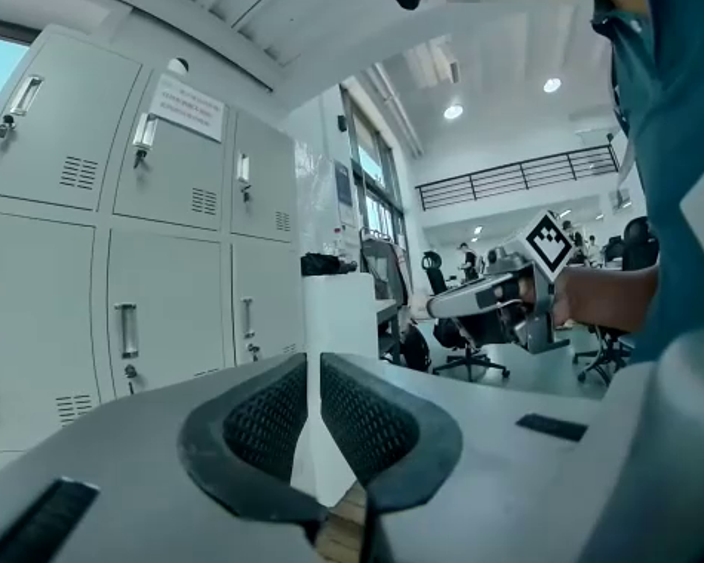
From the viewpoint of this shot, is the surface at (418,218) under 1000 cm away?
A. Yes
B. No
A
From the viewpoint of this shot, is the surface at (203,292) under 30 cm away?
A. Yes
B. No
B
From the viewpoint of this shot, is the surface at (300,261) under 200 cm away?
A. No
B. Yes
B
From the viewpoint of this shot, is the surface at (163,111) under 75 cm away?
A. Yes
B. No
A
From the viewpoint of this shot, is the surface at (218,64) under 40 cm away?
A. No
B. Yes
A
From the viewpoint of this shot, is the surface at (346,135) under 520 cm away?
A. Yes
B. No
A
